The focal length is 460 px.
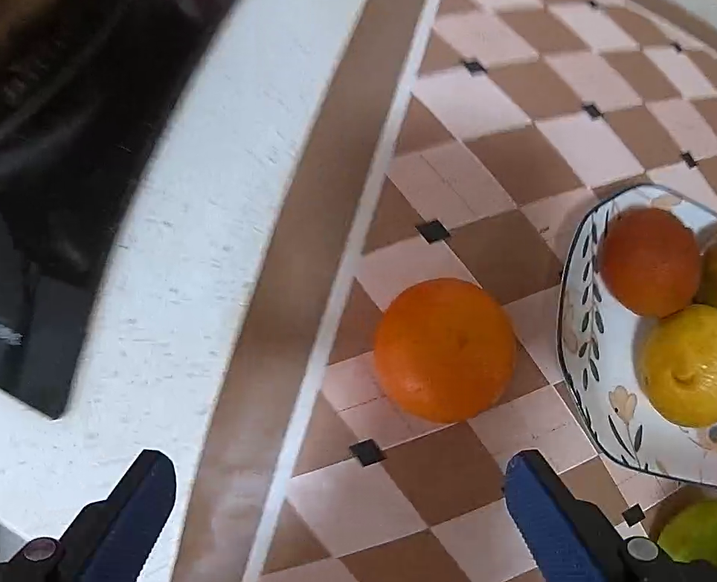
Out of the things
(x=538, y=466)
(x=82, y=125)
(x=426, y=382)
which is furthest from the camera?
(x=82, y=125)

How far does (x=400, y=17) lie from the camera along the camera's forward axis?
272 mm

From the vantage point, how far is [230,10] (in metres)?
0.276

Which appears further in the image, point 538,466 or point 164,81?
point 164,81

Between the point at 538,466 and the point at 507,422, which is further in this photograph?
the point at 507,422

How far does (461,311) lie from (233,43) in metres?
0.232

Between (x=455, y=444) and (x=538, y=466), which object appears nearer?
(x=538, y=466)

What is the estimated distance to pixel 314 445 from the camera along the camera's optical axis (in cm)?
22.2

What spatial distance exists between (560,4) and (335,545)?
0.402 meters

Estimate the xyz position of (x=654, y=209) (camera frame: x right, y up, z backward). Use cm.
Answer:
(15.1, 4.4, -19.5)

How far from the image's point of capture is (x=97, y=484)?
21.6 cm

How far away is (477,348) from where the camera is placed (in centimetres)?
18.3

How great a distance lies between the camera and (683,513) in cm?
19.1

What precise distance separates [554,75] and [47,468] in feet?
1.360

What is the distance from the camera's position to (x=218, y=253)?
24.1 centimetres

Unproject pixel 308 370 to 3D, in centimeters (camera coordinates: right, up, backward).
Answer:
(-2.5, -4.0, -22.9)

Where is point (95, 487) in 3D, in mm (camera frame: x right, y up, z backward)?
(-153, -113, -216)

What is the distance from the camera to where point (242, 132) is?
0.837 feet

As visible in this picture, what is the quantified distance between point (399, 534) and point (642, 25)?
1.371 feet

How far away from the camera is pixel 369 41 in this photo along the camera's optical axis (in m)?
0.267

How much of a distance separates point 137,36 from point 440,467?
348mm

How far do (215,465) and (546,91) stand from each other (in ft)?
0.992

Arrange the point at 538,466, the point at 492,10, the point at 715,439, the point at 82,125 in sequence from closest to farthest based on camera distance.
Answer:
the point at 538,466
the point at 715,439
the point at 82,125
the point at 492,10
